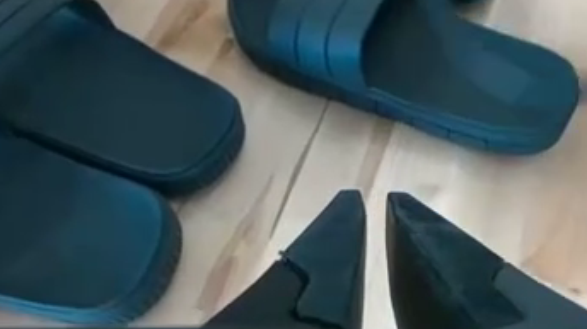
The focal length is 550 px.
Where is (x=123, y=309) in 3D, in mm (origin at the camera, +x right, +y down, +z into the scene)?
(-81, 69, 277)

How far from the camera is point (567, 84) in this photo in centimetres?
31.0

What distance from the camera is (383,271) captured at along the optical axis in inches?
12.03

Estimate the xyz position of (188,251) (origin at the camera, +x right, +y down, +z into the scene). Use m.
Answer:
(-0.058, 0.048, 0.315)

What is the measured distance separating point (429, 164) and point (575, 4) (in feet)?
0.61

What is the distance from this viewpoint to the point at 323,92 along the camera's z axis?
0.35 meters

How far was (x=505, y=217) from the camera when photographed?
317mm

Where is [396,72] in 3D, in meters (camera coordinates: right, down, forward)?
(0.061, -0.055, 0.322)

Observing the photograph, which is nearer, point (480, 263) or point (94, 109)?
point (480, 263)

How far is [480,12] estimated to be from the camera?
0.39 metres

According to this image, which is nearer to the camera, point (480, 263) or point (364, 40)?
point (480, 263)

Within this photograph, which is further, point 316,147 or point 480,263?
point 316,147

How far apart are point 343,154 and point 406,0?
0.10 meters

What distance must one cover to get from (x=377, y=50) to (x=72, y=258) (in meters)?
0.20

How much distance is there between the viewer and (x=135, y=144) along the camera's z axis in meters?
0.32

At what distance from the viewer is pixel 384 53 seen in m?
0.33

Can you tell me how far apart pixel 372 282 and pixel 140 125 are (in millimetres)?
157

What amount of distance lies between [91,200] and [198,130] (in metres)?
0.07

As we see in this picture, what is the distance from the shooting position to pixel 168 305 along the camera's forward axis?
0.30m

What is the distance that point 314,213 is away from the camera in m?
0.32

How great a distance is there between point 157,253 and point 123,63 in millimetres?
127
